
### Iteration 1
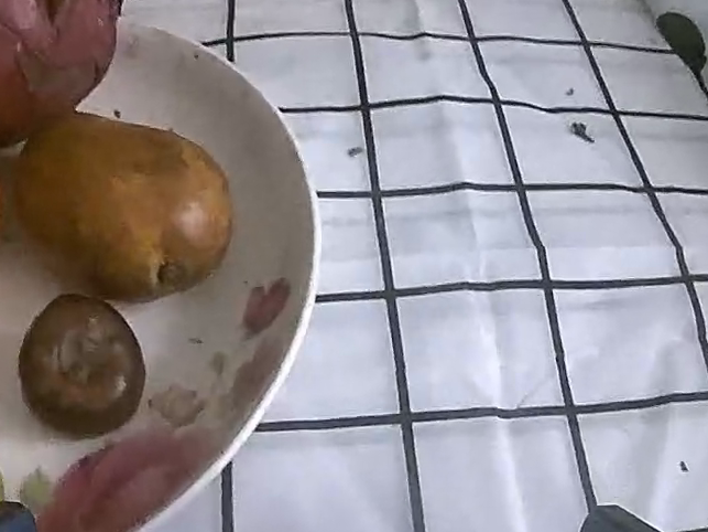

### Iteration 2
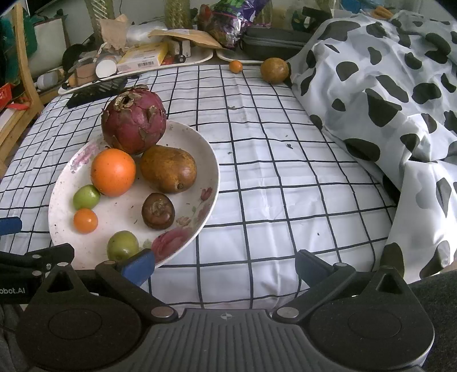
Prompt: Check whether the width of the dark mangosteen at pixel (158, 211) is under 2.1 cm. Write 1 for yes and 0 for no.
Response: 0

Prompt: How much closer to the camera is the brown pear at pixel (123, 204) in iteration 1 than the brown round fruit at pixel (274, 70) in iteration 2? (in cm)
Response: 14 cm.

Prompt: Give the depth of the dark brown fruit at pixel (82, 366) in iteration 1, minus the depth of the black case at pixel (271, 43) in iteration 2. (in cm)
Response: -16 cm.

